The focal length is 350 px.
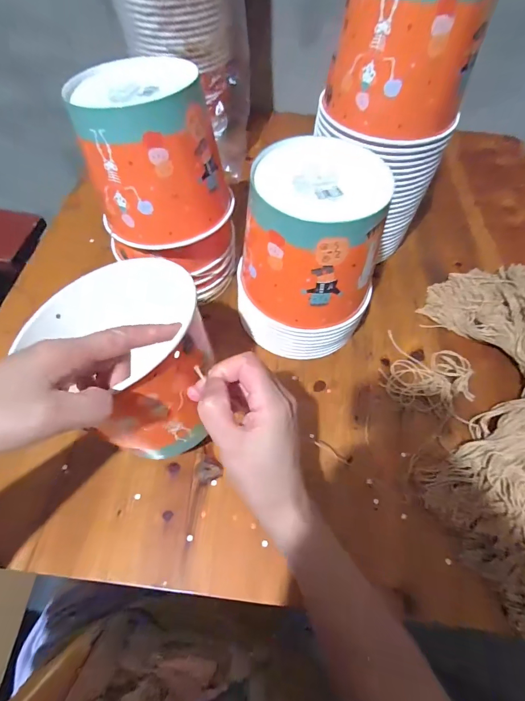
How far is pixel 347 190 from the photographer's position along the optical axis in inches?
12.79

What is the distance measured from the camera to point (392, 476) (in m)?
0.38

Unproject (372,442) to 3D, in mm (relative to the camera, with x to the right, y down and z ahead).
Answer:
(126, 105, 399)

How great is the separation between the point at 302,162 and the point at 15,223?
95.7 centimetres

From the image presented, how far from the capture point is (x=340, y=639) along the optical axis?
11.91 inches

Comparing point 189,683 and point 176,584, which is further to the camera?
point 176,584

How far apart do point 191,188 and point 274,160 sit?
3.67 inches

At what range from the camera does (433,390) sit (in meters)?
0.43

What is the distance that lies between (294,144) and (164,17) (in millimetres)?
341

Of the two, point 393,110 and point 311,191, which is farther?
point 393,110

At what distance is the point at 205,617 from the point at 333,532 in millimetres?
144

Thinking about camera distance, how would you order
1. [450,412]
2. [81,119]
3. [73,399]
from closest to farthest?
[73,399] → [81,119] → [450,412]

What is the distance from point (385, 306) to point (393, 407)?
6.02 inches

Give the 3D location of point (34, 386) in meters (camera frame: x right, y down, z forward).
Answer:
(-0.132, 0.021, 0.202)

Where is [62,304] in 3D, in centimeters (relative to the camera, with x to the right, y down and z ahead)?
(-19.8, -4.5, 34.6)

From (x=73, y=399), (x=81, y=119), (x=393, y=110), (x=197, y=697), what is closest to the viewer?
(x=73, y=399)

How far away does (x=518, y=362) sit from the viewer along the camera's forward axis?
1.440 feet

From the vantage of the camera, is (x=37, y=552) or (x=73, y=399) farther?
(x=37, y=552)

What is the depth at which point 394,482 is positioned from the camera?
37.6 cm

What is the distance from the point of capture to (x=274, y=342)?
0.46 metres

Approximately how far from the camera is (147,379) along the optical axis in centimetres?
25.6

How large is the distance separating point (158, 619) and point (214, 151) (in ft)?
1.54

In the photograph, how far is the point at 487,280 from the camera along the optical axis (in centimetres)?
50.4
